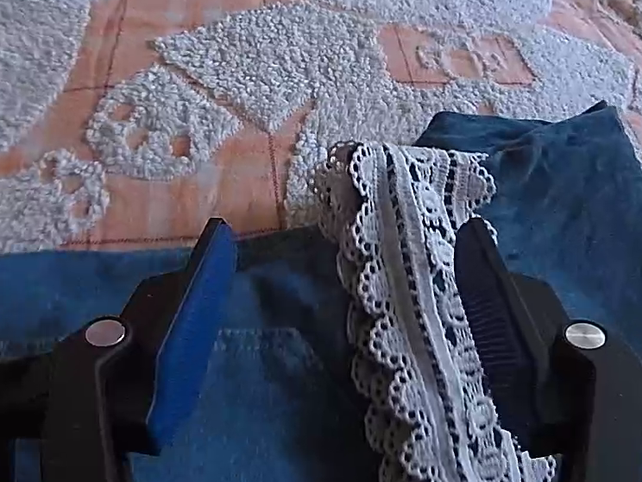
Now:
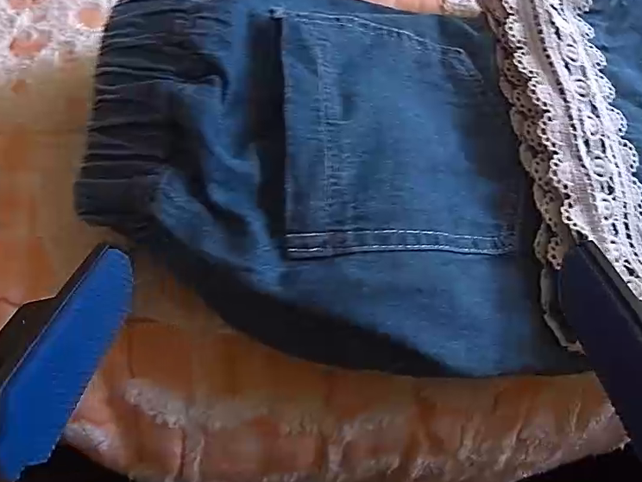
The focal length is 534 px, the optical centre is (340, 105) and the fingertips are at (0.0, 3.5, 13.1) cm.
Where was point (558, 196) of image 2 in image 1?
out of view
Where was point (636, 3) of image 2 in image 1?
[562, 161]
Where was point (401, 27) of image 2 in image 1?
[194, 322]
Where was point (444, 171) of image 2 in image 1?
out of view
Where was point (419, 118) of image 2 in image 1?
[226, 473]
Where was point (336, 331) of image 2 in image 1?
out of view
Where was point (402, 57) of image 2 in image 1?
[197, 376]
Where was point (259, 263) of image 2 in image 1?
out of view
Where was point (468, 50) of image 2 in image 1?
[303, 329]
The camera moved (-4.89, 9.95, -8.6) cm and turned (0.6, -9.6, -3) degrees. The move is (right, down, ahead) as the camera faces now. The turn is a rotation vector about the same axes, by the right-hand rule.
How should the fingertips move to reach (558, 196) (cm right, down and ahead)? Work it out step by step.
Match in image 1: out of view, so can't triangulate
Depth ~ 20.3 cm
Right of the camera ~ 8.9 cm
Down from the camera ~ 3.7 cm
From the fingertips = (right, down, depth) - fingertips = (8.9, 3.7, 20.3) - (0.0, 3.5, 13.1) = (8.9, 0.2, 7.2) cm
Would closing now pinch that exact spot? no
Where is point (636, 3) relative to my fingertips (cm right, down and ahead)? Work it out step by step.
Match in image 1: (562, 161)
Lens distortion: too large to triangulate
Depth ~ 29.5 cm
Right of the camera ~ 18.7 cm
Down from the camera ~ -6.4 cm
From the fingertips = (right, down, depth) - fingertips = (18.7, -6.4, 29.5) - (0.0, 3.5, 13.1) = (18.7, -9.9, 16.4) cm
Would closing now pinch that exact spot? no
